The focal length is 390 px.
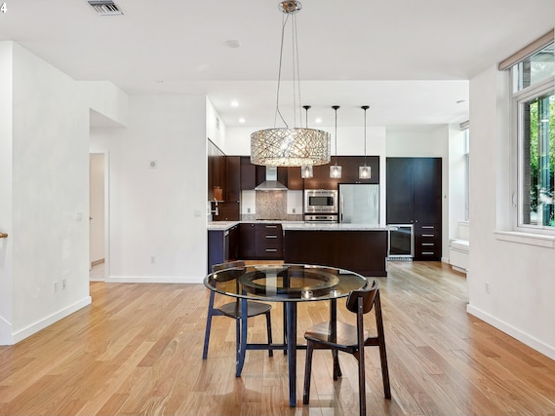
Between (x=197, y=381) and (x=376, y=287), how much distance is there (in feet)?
4.51

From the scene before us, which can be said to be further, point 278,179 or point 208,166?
point 278,179

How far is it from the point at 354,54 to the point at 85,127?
322cm

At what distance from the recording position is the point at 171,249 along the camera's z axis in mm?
5904

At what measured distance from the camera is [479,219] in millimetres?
4163

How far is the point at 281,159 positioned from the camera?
3219 mm

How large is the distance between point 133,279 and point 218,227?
150 centimetres

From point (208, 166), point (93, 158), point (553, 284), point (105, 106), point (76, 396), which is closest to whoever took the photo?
point (76, 396)

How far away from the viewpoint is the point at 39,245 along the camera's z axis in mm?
3720

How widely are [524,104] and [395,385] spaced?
2.93 m

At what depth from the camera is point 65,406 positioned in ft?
7.48

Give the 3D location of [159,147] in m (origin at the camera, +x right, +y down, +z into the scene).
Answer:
(-1.81, -0.93, 5.91)

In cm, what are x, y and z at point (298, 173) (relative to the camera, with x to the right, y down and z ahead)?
(46, -73, 831)

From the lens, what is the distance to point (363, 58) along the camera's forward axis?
3.68 m

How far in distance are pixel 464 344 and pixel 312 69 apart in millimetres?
2957

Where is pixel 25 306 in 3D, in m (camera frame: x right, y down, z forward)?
(-2.28, 0.89, 3.49)

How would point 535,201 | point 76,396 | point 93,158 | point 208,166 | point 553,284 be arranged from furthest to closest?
1. point 93,158
2. point 208,166
3. point 535,201
4. point 553,284
5. point 76,396

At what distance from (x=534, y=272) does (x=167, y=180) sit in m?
4.75

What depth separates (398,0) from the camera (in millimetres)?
2640

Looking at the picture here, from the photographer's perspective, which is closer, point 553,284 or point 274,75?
point 553,284

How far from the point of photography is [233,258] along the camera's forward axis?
24.4 feet

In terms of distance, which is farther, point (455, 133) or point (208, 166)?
point (455, 133)

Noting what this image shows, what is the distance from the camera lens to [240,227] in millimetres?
7921
